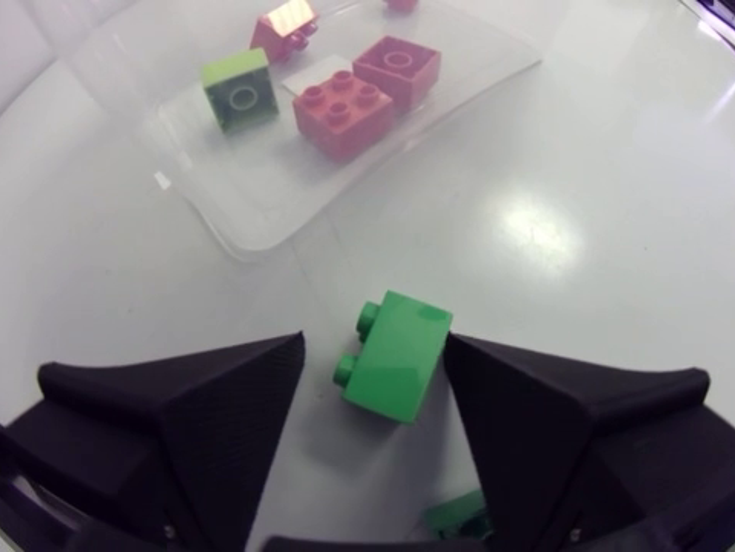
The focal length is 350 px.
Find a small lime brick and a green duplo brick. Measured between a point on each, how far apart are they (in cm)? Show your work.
Small lime brick: at (238, 89), depth ≈ 13.7 cm
Green duplo brick: at (395, 361), depth ≈ 8.4 cm
Difference in the image plane ≈ 12.0 cm
Depth difference = 13.7 − 8.4 = 5.3 cm
Straight-line distance = √(difference in the image plane² + depth difference²) = √(12.0² + 5.3²) = 13.1 cm
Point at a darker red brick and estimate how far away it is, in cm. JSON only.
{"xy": [398, 63], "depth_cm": 14.6}
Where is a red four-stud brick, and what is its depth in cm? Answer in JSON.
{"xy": [343, 111], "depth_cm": 13.3}
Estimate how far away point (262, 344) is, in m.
0.083
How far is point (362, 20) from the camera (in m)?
0.206
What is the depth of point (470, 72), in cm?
18.0
